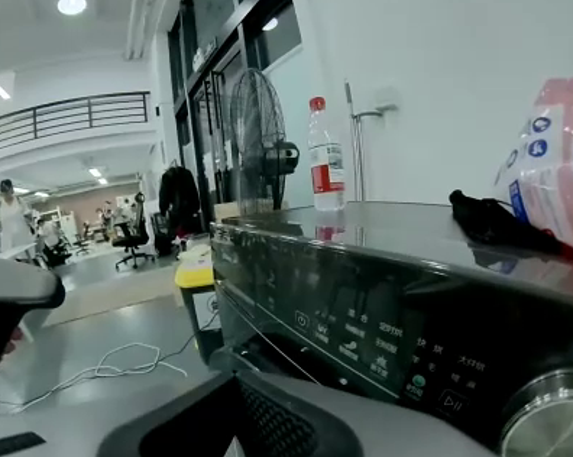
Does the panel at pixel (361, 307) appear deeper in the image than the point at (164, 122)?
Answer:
no
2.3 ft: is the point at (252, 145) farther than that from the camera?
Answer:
yes
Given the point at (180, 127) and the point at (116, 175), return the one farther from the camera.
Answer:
the point at (116, 175)
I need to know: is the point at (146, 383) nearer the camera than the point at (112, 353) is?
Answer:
yes
